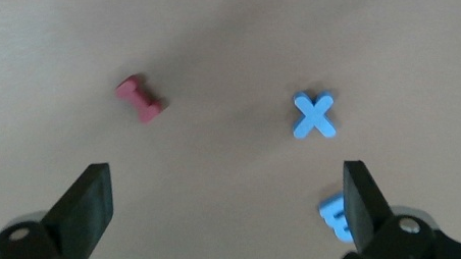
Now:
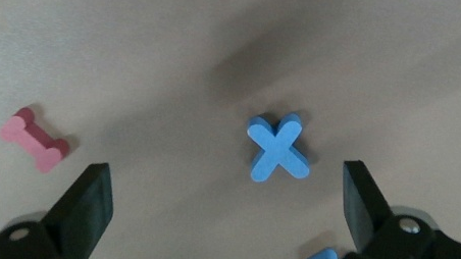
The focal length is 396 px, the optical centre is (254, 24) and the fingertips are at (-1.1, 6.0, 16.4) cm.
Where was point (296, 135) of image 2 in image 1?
[328, 106]
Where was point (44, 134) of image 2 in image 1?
[147, 95]
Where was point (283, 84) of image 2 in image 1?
[320, 69]
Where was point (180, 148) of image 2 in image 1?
[243, 110]
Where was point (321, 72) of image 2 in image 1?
[349, 63]
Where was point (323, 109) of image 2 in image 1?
[350, 90]
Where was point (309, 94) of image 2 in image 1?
[340, 78]
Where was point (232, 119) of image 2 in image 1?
[283, 91]
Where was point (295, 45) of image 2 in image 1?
[332, 43]
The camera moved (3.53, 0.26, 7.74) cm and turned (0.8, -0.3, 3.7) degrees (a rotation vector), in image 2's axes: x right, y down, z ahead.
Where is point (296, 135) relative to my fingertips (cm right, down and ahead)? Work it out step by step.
In image 1: (328, 106)
Lens distortion: small
Corrected for the turn = (328, 106) rotated by (-0.8, 0.3, -3.7) degrees = (336, 107)
Parallax in x = 336 - 296 = 40 px
Pixels from centre = 336 - 254 = 82 px
Depth = (focal length * move right - pixels from centre * move ahead) / parallax = (396 * 3.53 - 82 * 7.74) / 40 = (1397.88 - 634.68) / 40 = 763.2 / 40 = 19.1 cm
Right of the camera = (x - centre x) * depth / focal length = (296 - 254) * 19.1 / 396 = 2.0 cm
Down from the camera = (y - centre y) * depth / focal length = (135 - 24) * 19.1 / 396 = 5.4 cm
Offset = (right, down, depth) - fingertips = (2.0, 5.4, 19.1) - (-1.1, 6.0, 16.4) = (3.1, -0.6, 2.7) cm
Would closing now pinch that exact spot? no
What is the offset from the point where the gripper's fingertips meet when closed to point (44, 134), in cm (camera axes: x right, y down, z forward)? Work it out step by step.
In image 1: (147, 95)
Lens distortion: small
Corrected for the turn = (147, 95) rotated by (-0.8, 0.3, -3.7) degrees = (154, 107)
Parallax in x = 154 - 44 = 110 px
Pixels from centre = 154 - 254 = -100 px
Depth = (focal length * move right - pixels from centre * move ahead) / parallax = (396 * 3.53 - (-100) * 7.74) / 110 = (1397.88 - (-774)) / 110 = 2171.88 / 110 = 19.7 cm
Right of the camera = (x - centre x) * depth / focal length = (44 - 254) * 19.7 / 396 = -10.4 cm
Down from the camera = (y - centre y) * depth / focal length = (134 - 24) * 19.7 / 396 = 5.5 cm
Offset = (right, down, depth) - fingertips = (-10.4, 5.5, 19.7) - (-1.1, 6.0, 16.4) = (-9.3, -0.5, 3.3) cm
Would closing now pinch that exact spot? no
